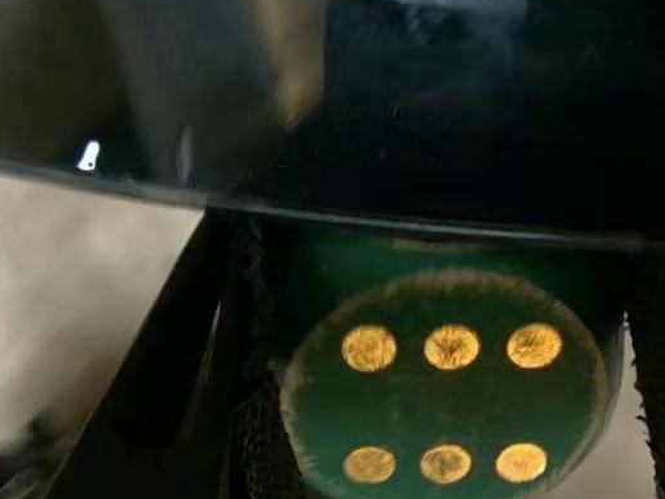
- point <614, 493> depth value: 24.1 in
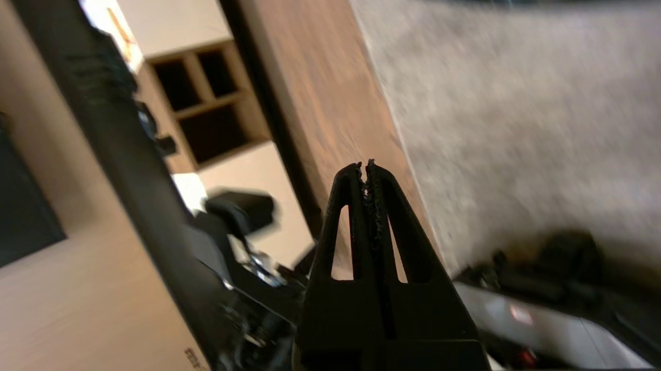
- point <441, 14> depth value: 26.4 in
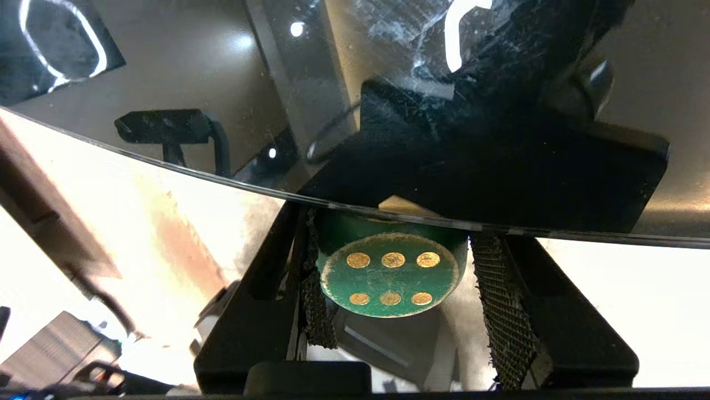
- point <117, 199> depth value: 32.6 in
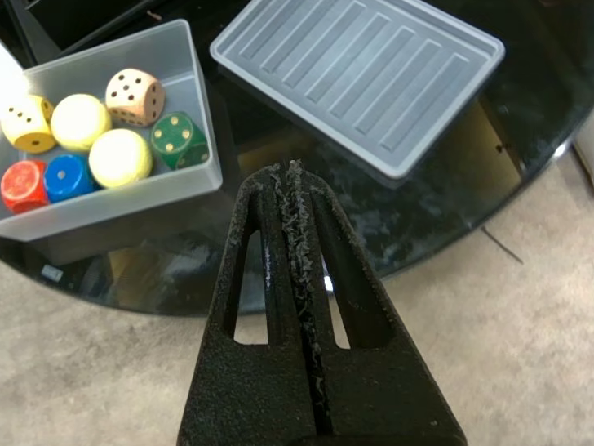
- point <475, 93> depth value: 20.9 in
